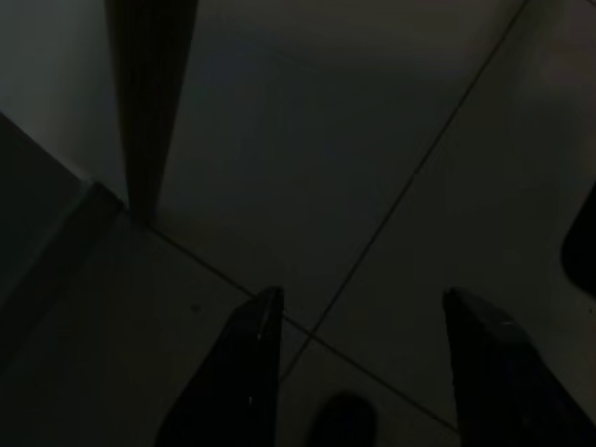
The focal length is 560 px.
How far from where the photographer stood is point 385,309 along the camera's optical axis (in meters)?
0.643

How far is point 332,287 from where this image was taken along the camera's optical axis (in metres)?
0.648

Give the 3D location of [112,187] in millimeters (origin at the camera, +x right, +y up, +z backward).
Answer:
(-217, 41, -665)

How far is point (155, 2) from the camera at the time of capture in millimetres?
278

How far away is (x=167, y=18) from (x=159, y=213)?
1.285 feet

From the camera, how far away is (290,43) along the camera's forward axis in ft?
2.340

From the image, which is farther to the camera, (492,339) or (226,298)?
(226,298)

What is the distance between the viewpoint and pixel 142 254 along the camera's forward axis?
652 mm

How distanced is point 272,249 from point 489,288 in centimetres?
26.3

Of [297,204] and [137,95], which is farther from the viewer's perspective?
[297,204]

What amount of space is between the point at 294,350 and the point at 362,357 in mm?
79

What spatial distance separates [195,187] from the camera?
2.193 ft

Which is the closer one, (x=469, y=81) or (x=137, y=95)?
(x=137, y=95)

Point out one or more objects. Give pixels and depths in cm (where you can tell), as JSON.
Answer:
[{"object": "table leg", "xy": [153, 48], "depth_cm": 31.6}, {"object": "floor", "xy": [366, 87]}]

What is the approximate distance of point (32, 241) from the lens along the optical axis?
0.552 m

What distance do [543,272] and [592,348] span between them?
0.106 meters

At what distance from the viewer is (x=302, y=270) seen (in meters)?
0.652

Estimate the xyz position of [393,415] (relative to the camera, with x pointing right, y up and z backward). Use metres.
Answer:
(0.108, -0.218, -0.617)
